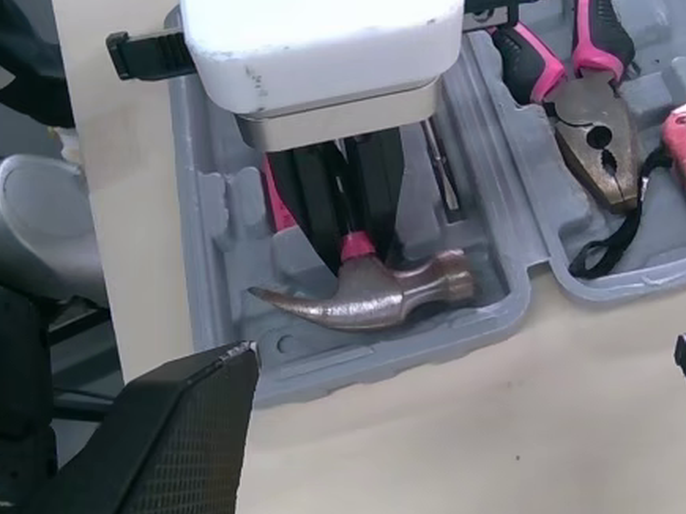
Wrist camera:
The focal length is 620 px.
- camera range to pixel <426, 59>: 4.2 inches
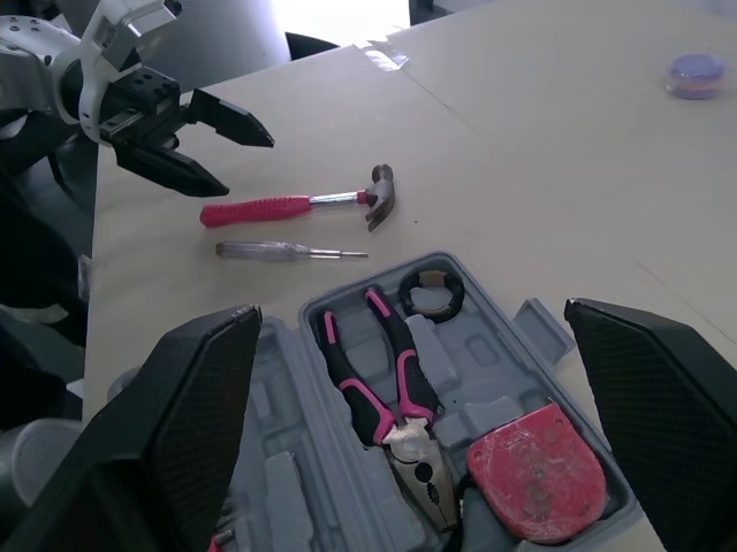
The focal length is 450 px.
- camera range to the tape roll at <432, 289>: 12.7 inches
